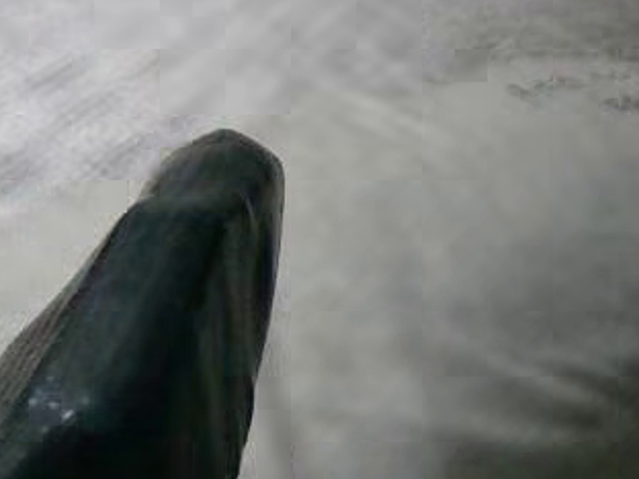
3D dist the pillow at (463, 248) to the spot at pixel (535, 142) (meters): 0.112
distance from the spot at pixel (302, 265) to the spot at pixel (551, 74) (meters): 0.280
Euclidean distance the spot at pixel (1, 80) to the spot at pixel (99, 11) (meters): 0.207
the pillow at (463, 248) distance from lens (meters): 0.391
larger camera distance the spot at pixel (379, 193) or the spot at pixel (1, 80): spot at pixel (1, 80)
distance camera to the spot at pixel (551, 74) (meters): 0.566
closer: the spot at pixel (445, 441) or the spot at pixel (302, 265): spot at pixel (445, 441)
